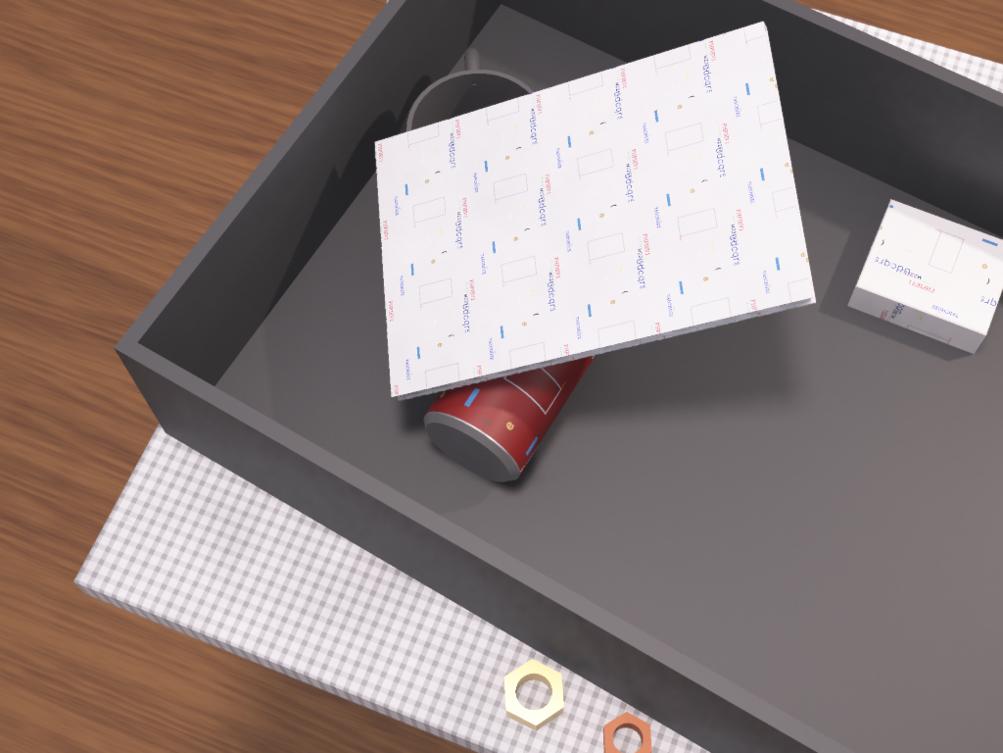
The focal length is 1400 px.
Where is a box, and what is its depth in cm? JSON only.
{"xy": [931, 276], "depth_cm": 87.5}
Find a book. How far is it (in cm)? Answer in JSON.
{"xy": [591, 218], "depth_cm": 78.4}
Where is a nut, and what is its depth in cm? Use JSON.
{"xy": [630, 724], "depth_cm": 78.1}
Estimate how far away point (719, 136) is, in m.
0.766
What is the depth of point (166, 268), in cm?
178.9
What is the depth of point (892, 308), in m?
0.878
